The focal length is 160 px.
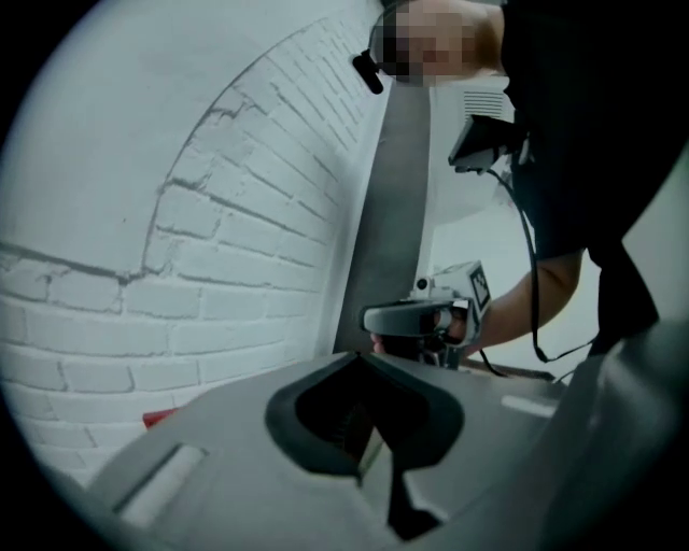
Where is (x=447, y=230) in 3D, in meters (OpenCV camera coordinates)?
(1.853, -0.810, 2.680)

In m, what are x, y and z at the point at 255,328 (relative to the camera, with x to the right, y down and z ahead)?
(-0.187, 0.111, 0.298)

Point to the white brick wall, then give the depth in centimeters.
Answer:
(215, 215), 20.1 centimeters

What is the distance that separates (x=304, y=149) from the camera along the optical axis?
0.30 meters

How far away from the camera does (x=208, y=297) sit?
214 millimetres

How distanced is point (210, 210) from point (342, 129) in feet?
1.40

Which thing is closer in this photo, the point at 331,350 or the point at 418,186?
the point at 418,186

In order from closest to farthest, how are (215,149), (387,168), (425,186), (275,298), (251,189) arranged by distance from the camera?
(215,149), (251,189), (275,298), (425,186), (387,168)

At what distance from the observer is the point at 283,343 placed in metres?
0.37

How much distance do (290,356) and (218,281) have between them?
273 millimetres

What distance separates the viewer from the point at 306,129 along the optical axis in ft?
0.95

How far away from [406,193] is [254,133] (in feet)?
1.37

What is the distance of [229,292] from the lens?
245mm

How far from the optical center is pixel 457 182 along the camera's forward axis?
7.057 ft

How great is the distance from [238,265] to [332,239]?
259mm

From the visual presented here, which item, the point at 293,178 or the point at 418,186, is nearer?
the point at 293,178

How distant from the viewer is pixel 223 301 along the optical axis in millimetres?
237

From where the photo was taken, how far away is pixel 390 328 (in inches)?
5.45
